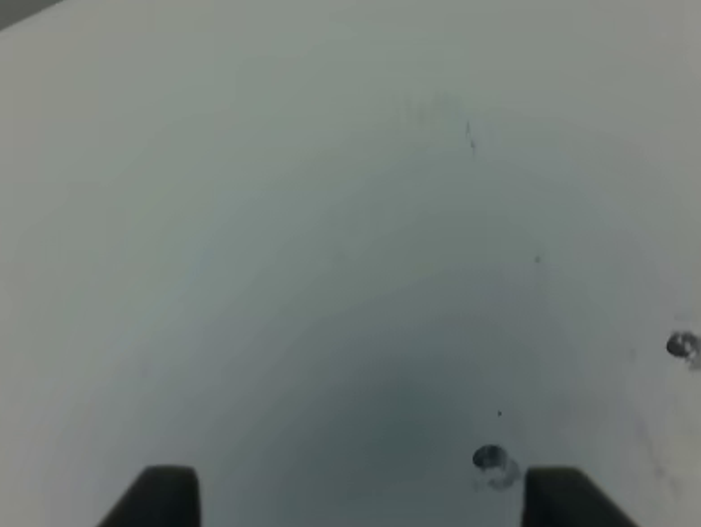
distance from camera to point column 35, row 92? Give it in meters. Point column 35, row 92 sits about 0.375 m away.
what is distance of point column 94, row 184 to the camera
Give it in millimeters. 362 mm from the camera.
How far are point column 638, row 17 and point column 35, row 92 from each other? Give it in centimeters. ~20.2 cm
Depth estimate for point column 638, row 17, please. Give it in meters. The depth is 0.339 m.
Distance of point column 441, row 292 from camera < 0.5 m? yes
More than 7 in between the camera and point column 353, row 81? yes
